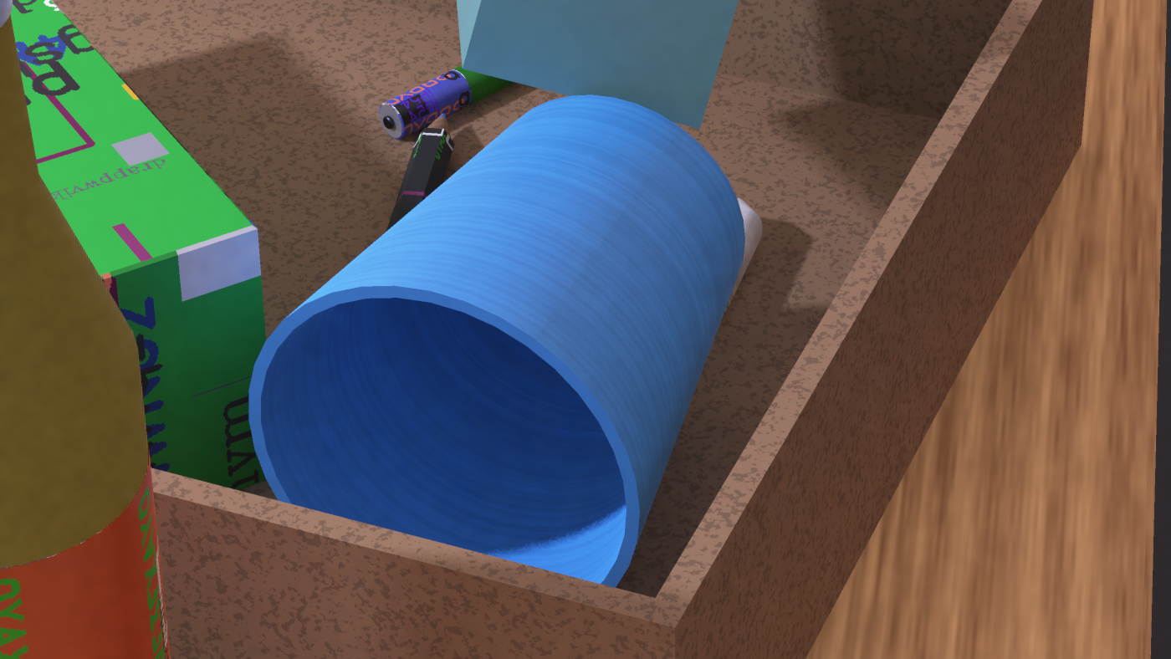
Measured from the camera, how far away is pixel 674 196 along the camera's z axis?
816mm

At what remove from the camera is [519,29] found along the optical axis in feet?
2.745

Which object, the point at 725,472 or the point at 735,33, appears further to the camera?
the point at 735,33

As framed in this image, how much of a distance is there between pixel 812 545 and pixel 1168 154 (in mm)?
1701

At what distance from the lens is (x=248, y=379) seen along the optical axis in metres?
0.831

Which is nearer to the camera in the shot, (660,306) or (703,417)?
(660,306)

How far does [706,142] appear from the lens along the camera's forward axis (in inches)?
37.92

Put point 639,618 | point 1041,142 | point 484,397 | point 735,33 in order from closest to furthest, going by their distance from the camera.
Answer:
point 639,618
point 484,397
point 1041,142
point 735,33

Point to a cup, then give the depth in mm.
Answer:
(467, 403), 847 mm

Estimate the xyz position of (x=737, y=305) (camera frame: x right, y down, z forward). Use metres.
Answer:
(0.038, -0.006, 0.905)

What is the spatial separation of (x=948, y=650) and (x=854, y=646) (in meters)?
0.021

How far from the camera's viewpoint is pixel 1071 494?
849 millimetres

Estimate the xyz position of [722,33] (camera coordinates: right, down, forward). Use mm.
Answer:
(31, -68, 840)

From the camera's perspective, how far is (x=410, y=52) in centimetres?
100.1

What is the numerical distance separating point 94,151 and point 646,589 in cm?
16.1

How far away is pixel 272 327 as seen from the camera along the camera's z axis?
0.899m

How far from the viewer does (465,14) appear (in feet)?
2.837

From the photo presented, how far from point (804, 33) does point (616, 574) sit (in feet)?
0.782
